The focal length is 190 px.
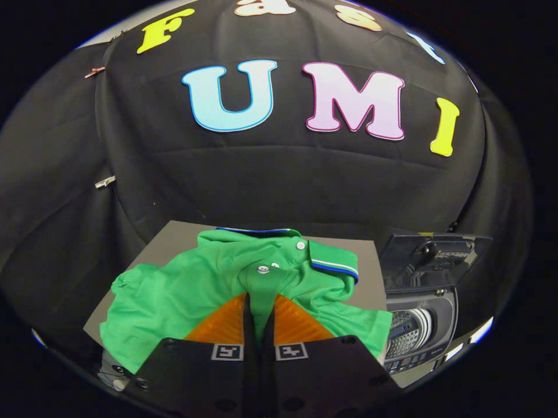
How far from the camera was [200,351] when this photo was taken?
55 millimetres

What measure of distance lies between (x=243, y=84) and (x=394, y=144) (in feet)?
2.079

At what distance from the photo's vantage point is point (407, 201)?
75.8cm

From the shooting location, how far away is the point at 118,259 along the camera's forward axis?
0.914 m

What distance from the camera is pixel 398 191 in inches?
29.03

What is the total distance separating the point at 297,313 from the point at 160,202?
107.3 cm

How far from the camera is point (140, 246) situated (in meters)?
1.143

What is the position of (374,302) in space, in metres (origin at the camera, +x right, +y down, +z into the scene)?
(0.135, 0.145, 0.210)

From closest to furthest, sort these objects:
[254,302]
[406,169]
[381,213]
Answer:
[254,302] < [406,169] < [381,213]

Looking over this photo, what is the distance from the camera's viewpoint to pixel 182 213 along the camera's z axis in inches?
37.58

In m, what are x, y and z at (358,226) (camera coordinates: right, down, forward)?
(0.392, 0.092, 0.873)

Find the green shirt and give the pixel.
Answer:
[186,290]

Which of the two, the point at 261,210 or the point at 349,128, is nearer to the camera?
the point at 349,128

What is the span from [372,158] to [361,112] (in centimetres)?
21.5

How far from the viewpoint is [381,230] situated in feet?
2.846

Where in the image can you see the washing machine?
(422, 325)

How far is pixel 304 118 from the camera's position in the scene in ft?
2.019

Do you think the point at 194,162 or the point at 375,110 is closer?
the point at 375,110

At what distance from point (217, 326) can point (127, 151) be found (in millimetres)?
1122
